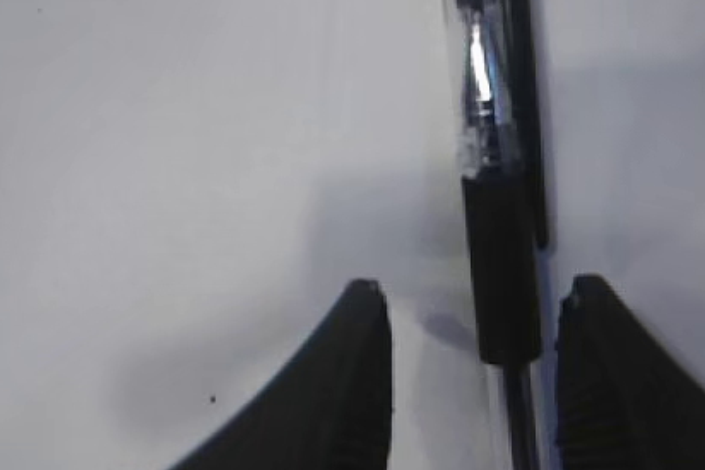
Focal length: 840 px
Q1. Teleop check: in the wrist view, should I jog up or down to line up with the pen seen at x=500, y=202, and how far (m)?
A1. up by 0.007 m

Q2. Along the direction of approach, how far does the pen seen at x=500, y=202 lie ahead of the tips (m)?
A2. 0.016 m

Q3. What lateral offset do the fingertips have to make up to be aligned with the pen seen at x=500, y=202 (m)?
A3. right by 0.005 m

